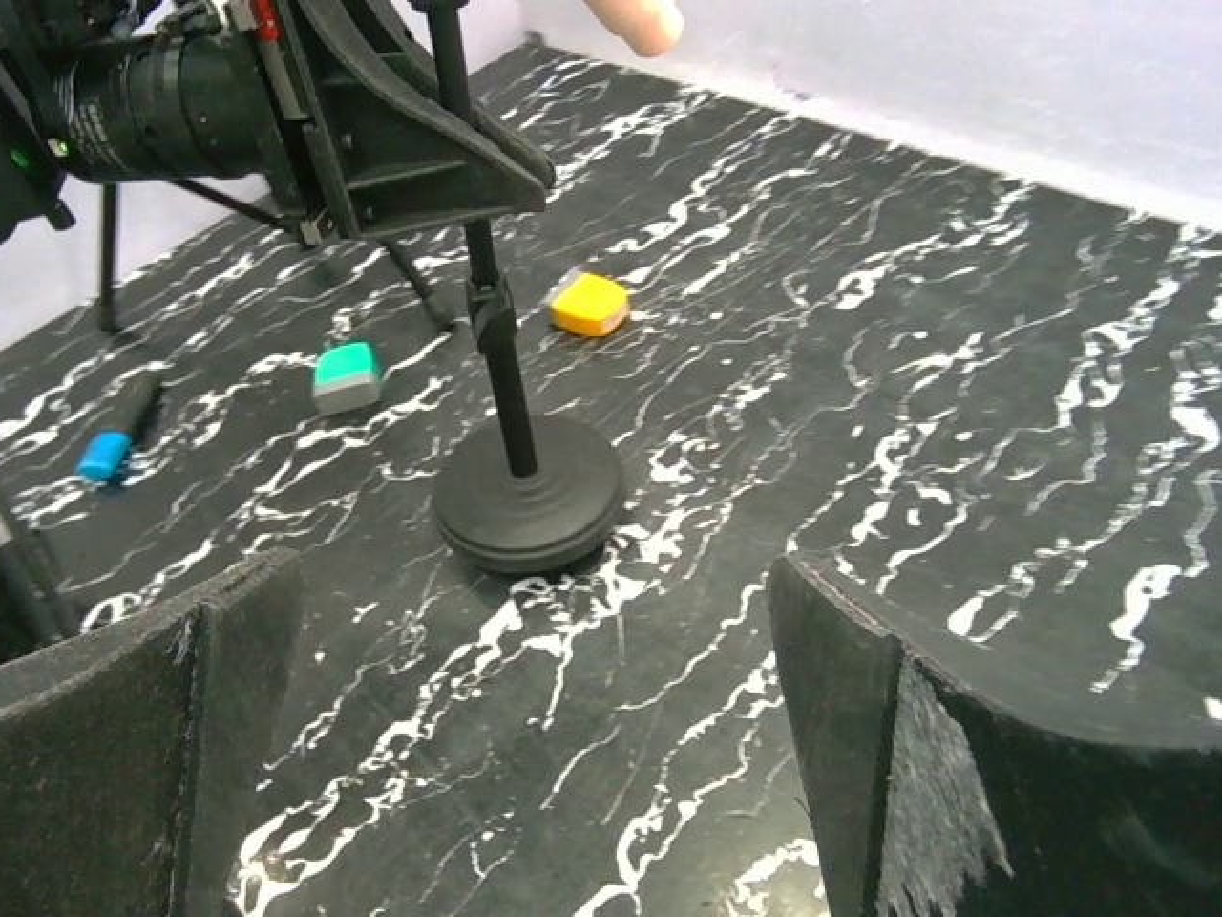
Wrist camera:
Suppose the robot picks up the orange block @ column 590, row 302, then the green block @ column 346, row 377. Which way does its hand move between the picks, right or left? Answer in JSON.
Answer: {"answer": "left"}
If I add a logo on one half, which half makes it overlap the green block @ column 346, row 377, left or right? Answer in JSON.
Answer: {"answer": "left"}
